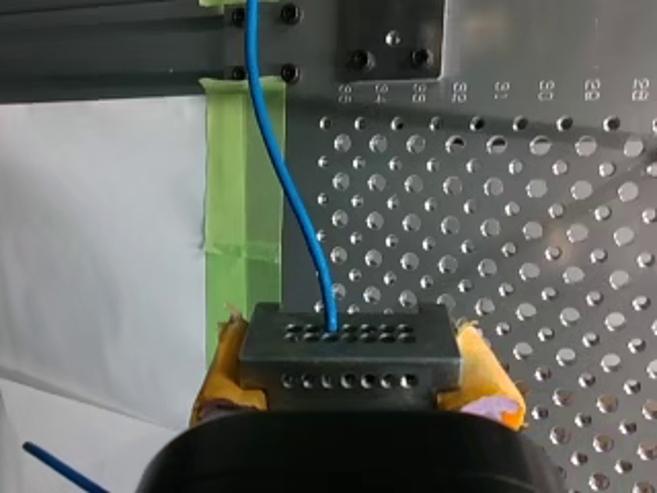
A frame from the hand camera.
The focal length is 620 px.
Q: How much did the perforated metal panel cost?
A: The photo can't tell.
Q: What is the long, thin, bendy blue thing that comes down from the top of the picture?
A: It looks like a blue cable.
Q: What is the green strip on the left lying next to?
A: It runs along the edge of a white sheet.
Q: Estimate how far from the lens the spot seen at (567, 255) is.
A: around 29.3 cm
